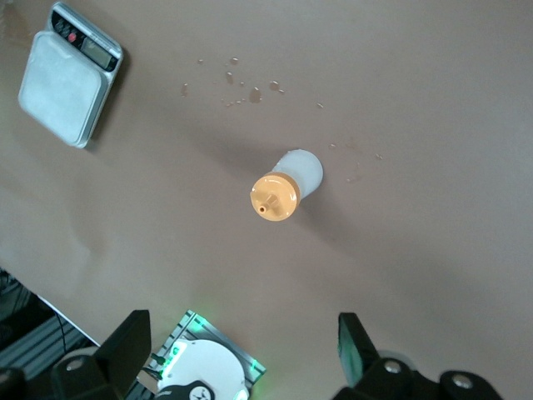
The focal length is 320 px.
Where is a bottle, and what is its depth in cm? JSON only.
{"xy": [276, 195], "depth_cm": 35.4}
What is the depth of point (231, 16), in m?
0.470
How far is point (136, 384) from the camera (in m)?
1.011
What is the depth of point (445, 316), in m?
0.505
